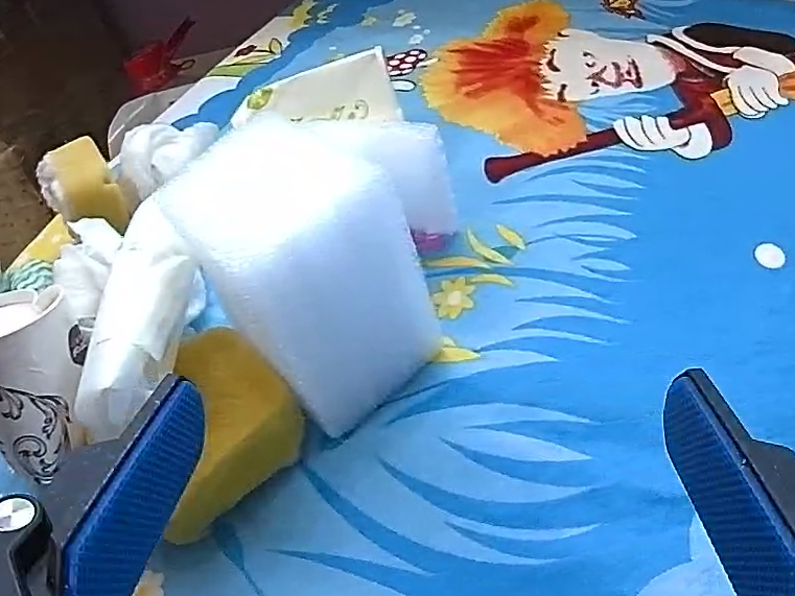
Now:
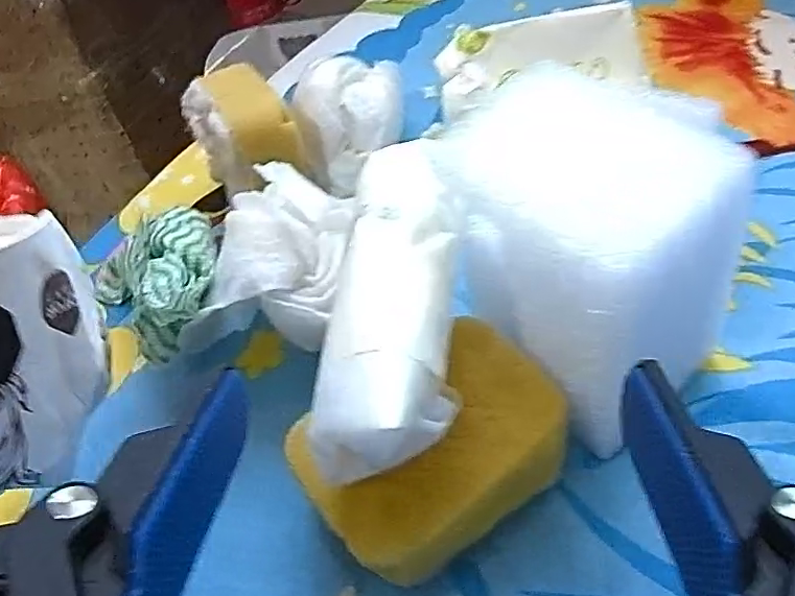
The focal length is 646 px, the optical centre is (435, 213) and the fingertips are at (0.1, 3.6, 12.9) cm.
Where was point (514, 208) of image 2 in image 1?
[195, 232]
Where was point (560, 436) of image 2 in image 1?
[288, 420]
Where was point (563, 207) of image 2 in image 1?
[233, 227]
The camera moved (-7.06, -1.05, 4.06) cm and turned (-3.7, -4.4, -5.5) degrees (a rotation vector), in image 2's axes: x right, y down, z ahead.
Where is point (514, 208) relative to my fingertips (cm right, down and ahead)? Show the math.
In image 1: (195, 232)
Lens distortion: small
Without the rotation = (195, 232) rotated by (3.7, 4.4, 5.5) degrees = (251, 170)
Disparity in x = 251 − 514 = -263 px
Pixels from centre = 251 − 435 = -184 px
Depth = (focal length × move right − pixels from centre × move ahead) ÷ disparity = (646 × (-7.06) − (-184) × 4.06) ÷ (-263) = (-4560.76 − (-747.04)) ÷ (-263) = -3813.72 ÷ (-263) = 14.5 cm
Right of the camera = (x − centre x) × depth ÷ focal length = (514 − 435) × 14.5 ÷ 646 = 1.8 cm
Down from the camera = (y − centre y) × depth ÷ focal length = (208 − 213) × 14.5 ÷ 646 = -0.1 cm
From the fingertips = (right, down, depth) − fingertips = (1.8, -0.1, 14.5) − (0.1, 3.6, 12.9) = (1.7, -3.7, 1.6) cm
Would closing now pinch that exact spot? no
